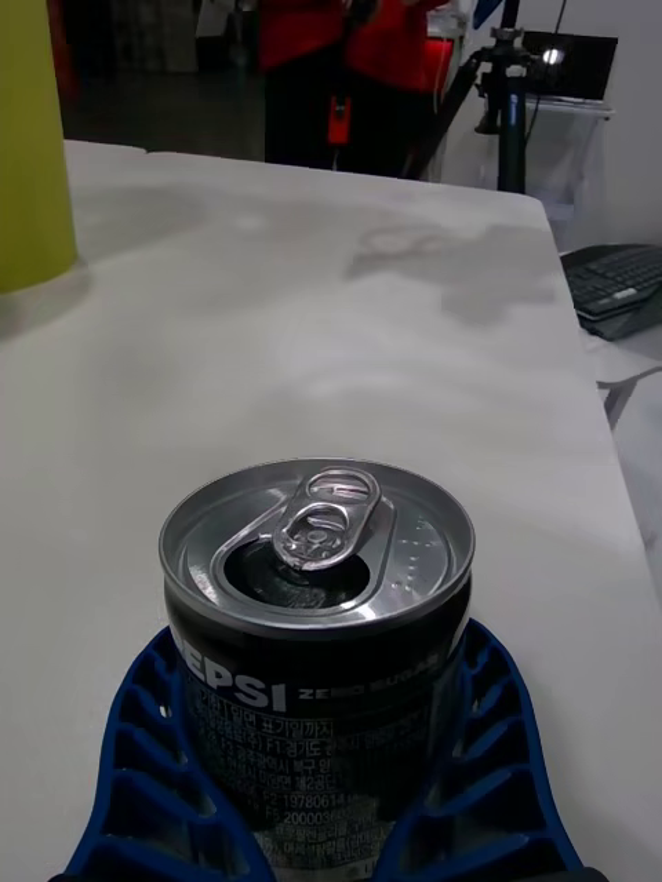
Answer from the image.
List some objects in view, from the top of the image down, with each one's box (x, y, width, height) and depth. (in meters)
- yellow-green cylinder: [0, 0, 76, 294], 0.418 m
- black tripod: [403, 0, 133, 193], 1.100 m
- black monitor: [523, 30, 95, 71], 1.893 m
- black keyboard: [563, 245, 99, 94], 0.863 m

